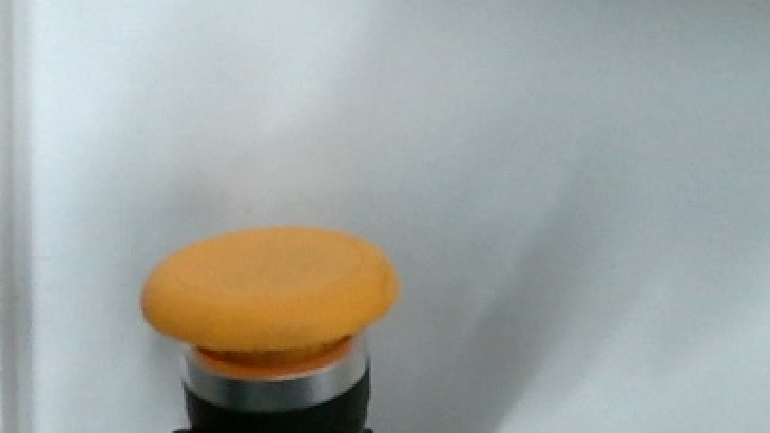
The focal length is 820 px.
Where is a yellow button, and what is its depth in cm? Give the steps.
Position in the image: (266, 296)
Edge pixels: (142, 303), (397, 288)
Size in the image = √((397 - 142)² + (303 - 288)²) = 255 px
Physical size ≈ 3.7 cm
Depth = focal length × physical size / size in the image = 820 × 3.7 / 255 = 11.9 cm
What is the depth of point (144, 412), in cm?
14.5
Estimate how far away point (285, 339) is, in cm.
11.3
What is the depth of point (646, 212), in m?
0.132
